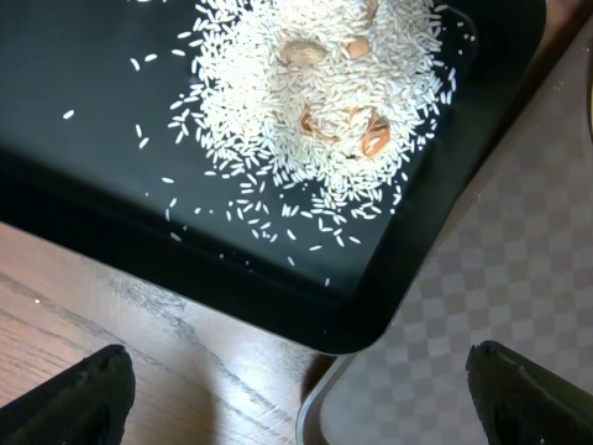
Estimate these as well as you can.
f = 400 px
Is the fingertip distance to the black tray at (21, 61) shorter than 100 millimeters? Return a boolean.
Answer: false
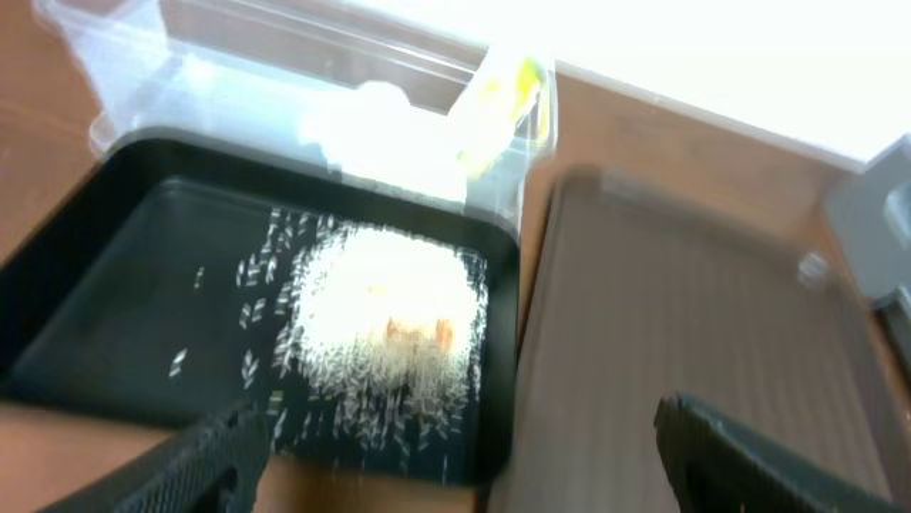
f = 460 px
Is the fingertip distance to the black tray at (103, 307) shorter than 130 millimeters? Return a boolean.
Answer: false
